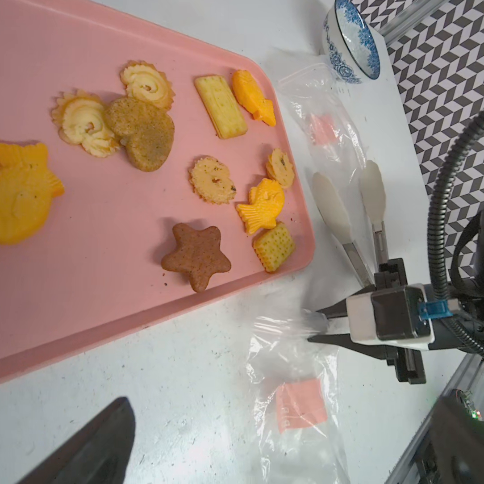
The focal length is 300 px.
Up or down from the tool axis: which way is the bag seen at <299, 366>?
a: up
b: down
b
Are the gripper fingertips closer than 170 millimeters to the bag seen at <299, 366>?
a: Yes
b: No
b
